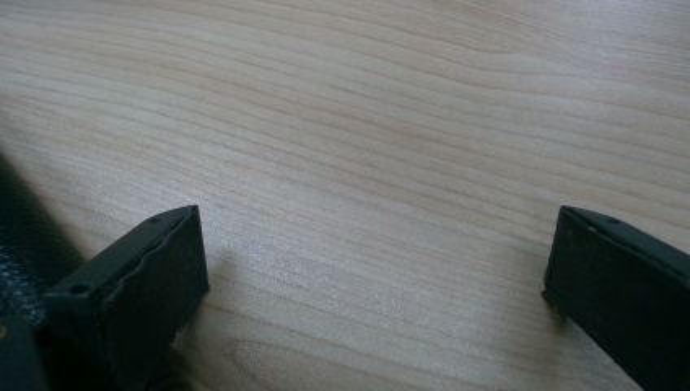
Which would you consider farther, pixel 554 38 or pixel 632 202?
pixel 554 38

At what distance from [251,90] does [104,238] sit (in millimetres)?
65

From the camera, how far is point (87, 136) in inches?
4.51

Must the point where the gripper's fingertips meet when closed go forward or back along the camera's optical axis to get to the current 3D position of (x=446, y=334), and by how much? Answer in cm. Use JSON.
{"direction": "back", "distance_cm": 2.5}

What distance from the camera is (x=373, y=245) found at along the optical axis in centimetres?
9.8

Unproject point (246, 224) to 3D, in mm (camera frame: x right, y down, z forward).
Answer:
(-28, 8, 100)

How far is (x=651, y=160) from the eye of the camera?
0.111 meters

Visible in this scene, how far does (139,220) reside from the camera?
101 millimetres

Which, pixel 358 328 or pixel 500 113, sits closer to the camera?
pixel 358 328

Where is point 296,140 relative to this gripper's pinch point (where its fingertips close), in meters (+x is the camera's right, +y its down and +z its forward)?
(-0.024, -0.026, 0.001)

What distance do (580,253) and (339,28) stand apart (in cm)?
11.4

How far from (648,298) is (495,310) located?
0.034 meters

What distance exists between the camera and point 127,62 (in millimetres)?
130

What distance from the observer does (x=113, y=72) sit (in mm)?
127

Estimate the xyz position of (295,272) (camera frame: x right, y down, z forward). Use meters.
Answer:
(-0.013, 0.020, 0.094)

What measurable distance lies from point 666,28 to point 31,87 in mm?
240

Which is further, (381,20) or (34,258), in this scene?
(381,20)

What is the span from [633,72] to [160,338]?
17.0cm

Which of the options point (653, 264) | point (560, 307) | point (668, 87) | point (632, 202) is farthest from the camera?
point (668, 87)

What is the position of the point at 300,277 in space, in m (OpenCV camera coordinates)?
(-0.011, 0.021, 0.093)

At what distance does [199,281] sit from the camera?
82 mm

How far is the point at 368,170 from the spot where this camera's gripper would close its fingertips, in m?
0.017

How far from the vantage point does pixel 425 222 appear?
3.97 inches

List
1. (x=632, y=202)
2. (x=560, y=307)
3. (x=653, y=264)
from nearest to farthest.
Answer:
(x=653, y=264), (x=560, y=307), (x=632, y=202)

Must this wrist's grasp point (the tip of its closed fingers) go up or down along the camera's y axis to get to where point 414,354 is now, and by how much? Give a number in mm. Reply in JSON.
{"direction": "down", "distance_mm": 30}

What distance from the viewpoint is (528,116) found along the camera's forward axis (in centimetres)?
11.8
